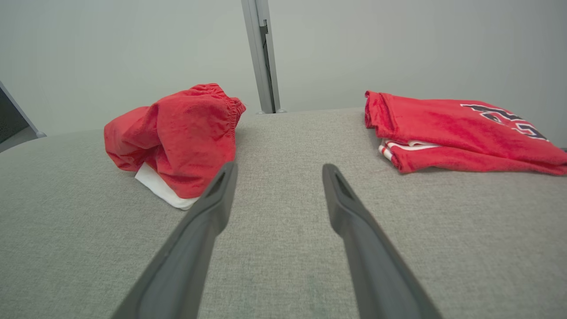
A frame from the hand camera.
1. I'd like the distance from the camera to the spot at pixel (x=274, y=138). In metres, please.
0.322
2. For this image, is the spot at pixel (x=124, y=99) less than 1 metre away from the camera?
yes
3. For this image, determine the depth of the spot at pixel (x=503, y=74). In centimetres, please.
58.2
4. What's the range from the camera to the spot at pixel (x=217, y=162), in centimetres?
23.3
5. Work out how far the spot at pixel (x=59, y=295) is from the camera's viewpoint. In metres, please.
0.166
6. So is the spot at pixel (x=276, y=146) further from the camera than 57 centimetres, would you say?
no
